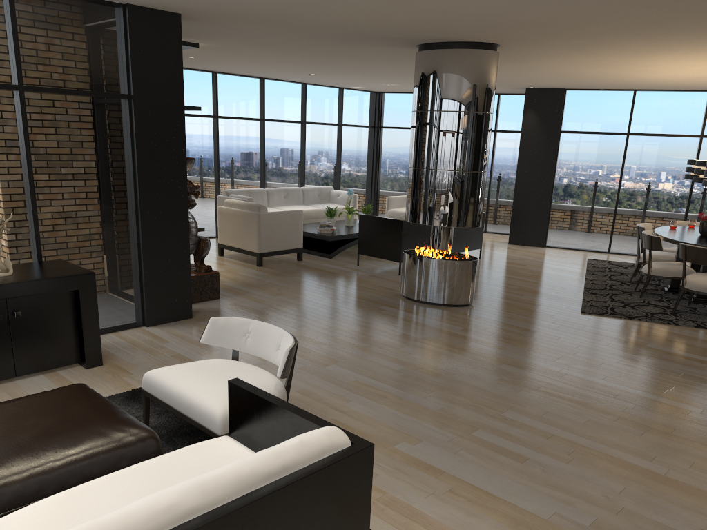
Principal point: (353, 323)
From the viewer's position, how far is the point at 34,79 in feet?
15.2

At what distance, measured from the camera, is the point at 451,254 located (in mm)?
6845

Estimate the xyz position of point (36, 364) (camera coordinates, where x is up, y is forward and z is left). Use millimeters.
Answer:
(-297, 4453, 2313)

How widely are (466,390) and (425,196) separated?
279 cm

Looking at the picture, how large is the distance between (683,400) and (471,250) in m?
5.31

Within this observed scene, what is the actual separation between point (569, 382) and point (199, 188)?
13.4 feet

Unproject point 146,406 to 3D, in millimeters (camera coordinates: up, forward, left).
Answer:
(-492, 3591, 1218)

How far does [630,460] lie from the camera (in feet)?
11.9

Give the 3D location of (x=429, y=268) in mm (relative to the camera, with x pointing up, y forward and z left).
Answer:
(608, 6783, -849)

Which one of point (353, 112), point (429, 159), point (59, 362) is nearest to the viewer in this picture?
point (59, 362)

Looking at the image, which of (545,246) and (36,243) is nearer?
(36,243)

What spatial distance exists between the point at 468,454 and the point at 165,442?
5.86 feet

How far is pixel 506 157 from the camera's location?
12.2m

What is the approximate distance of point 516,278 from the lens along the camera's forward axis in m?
8.48

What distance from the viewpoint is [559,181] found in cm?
1089

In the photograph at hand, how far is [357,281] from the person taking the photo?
7.91 metres

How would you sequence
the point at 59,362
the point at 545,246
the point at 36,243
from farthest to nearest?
1. the point at 545,246
2. the point at 36,243
3. the point at 59,362

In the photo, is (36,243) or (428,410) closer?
(428,410)

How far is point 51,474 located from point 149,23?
4077mm

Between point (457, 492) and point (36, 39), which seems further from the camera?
point (36, 39)

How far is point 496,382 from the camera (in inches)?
186

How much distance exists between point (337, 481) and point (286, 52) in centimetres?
659

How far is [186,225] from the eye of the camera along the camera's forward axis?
5.76 metres
